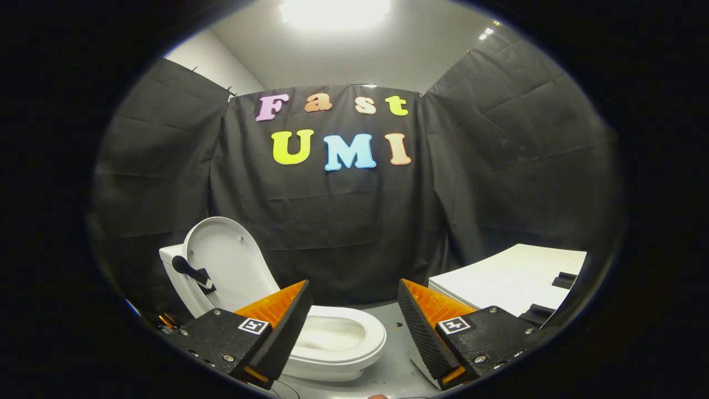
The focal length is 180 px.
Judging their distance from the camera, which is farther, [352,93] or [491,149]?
[352,93]

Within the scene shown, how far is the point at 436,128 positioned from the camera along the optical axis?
1.270m

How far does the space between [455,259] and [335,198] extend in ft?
3.124

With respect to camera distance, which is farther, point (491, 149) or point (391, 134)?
point (391, 134)

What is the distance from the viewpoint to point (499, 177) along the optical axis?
30.50 inches

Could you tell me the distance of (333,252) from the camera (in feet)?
3.958

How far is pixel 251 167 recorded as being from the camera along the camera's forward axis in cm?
114.9

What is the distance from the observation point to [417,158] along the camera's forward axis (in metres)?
1.394

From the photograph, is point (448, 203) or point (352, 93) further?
point (352, 93)

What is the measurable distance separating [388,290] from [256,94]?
2.315 meters

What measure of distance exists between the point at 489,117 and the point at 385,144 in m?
0.847

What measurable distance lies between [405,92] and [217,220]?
1964 mm

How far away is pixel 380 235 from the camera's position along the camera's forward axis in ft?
4.213

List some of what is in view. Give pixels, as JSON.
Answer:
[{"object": "white counter", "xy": [509, 280]}, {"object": "raised toilet lid", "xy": [227, 261]}, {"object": "toilet bowl", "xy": [338, 338]}, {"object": "tank", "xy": [172, 266]}]

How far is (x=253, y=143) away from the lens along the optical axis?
1.166 metres

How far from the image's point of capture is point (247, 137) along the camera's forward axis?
3.744 ft

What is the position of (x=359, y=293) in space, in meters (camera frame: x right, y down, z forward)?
(-0.013, 0.746, 1.216)

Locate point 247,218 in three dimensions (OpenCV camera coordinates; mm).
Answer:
(-810, 95, 1120)
